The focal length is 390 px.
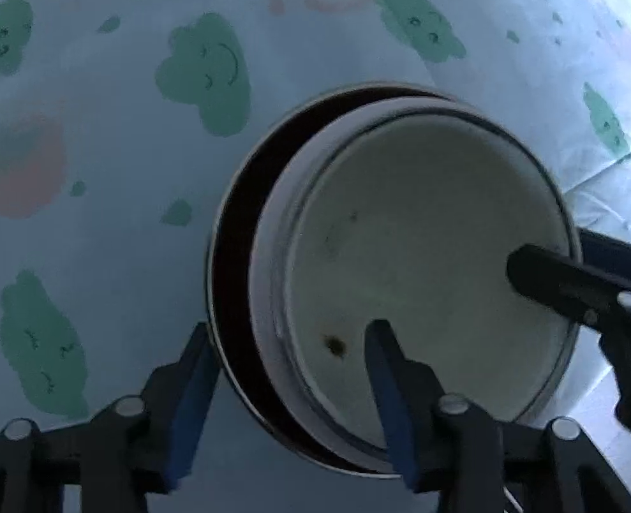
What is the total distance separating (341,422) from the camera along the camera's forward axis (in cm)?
10.2

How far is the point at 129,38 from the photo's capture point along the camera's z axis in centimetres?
16.1

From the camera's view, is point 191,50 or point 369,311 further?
point 191,50

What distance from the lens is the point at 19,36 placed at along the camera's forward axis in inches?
5.80

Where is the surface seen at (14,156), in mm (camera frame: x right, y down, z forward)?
(-147, -47, 146)

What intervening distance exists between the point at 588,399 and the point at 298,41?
11.01 inches

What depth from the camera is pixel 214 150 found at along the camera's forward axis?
166 millimetres

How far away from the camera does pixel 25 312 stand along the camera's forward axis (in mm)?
142

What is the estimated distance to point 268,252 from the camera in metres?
0.099

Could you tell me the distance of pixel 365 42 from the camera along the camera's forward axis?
0.186 metres

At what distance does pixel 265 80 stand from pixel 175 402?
151 mm

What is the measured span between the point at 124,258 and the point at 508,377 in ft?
0.531

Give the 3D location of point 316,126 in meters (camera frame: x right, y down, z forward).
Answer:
(0.000, -0.039, 0.111)

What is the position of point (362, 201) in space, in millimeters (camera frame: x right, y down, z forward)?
(17, -19, 135)

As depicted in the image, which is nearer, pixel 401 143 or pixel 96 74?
pixel 401 143

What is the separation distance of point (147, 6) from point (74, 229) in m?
0.125

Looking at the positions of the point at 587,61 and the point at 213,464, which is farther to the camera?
the point at 587,61

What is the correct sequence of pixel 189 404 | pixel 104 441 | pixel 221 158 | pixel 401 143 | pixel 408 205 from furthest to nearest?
pixel 221 158 > pixel 408 205 > pixel 401 143 > pixel 189 404 > pixel 104 441

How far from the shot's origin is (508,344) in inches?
5.20

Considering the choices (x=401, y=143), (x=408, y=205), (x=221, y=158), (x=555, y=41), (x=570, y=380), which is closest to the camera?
(x=401, y=143)

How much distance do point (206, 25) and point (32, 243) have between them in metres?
0.138

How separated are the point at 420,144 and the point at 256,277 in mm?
68

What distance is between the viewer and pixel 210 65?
0.169m
